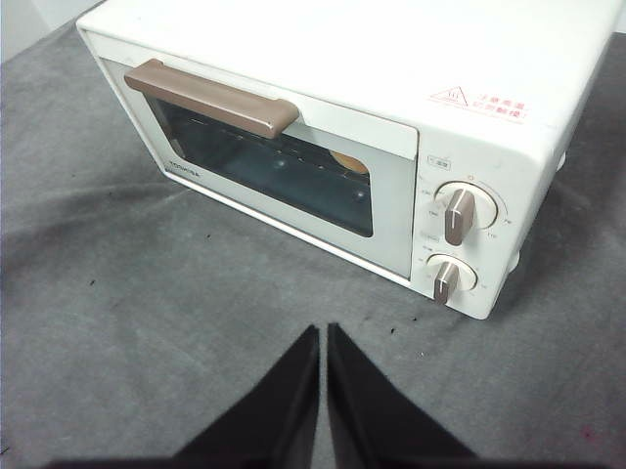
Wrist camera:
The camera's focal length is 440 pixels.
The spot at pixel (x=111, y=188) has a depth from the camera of 53.7 cm.
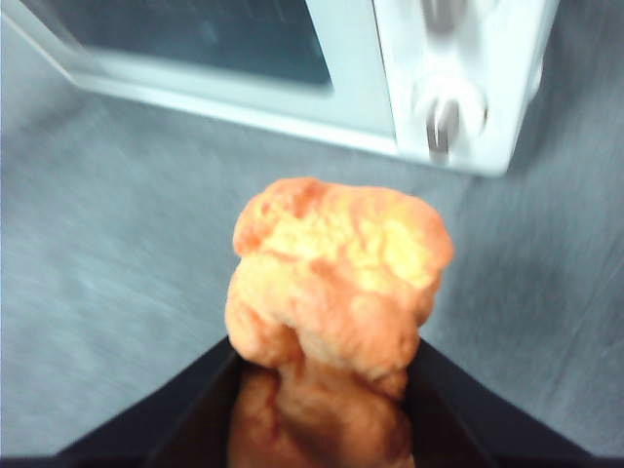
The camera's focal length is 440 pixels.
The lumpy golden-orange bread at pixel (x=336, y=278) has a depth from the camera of 8.9 cm.
